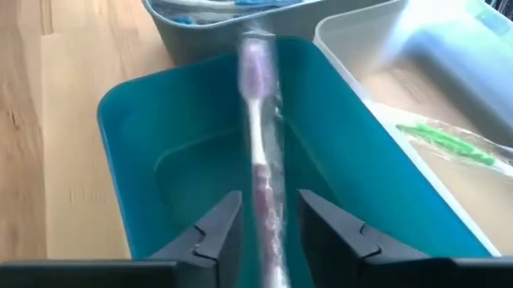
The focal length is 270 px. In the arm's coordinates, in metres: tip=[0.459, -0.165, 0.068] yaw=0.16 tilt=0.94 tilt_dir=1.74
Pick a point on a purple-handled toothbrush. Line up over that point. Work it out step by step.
Purple-handled toothbrush: at (257, 79)
Spot straight below the gripper: (265, 245)
Error right in the image ≈ -0.006 m
Error up in the image ≈ 0.071 m
Image right, in the arm's axes = (cos(yaw), sin(yaw)) = (cos(0.16), sin(0.16)) = (0.987, 0.159)
Image up, in the arm's axes = (-sin(yaw), cos(yaw)) = (-0.159, 0.987)
Move = error right * image right + error up * image up = -0.006 * (0.987, 0.159) + 0.071 * (-0.159, 0.987) = (-0.017, 0.069) m
Goal = tip + move = (0.459, -0.165) + (-0.017, 0.069) = (0.442, -0.096) m
Distance to move = sqrt((-0.017)^2 + 0.069^2) = 0.071 m
Already lined up (within 0.02 m)? 0.071 >= 0.02, so no
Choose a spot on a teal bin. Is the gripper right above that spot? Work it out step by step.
Teal bin: at (171, 115)
Spot straight below the gripper: (265, 245)
Error right in the image ≈ -0.060 m
Error up in the image ≈ 0.069 m
Image right, in the arm's axes = (cos(yaw), sin(yaw)) = (cos(0.16), sin(0.16)) = (0.987, 0.159)
Image up, in the arm's axes = (-sin(yaw), cos(yaw)) = (-0.159, 0.987)
Move = error right * image right + error up * image up = -0.060 * (0.987, 0.159) + 0.069 * (-0.159, 0.987) = (-0.070, 0.059) m
Goal = tip + move = (0.459, -0.165) + (-0.070, 0.059) = (0.389, -0.106) m
Distance to move = sqrt((-0.070)^2 + 0.059^2) = 0.092 m
Lined up (within 0.02 m)? 0.092 >= 0.02, so no
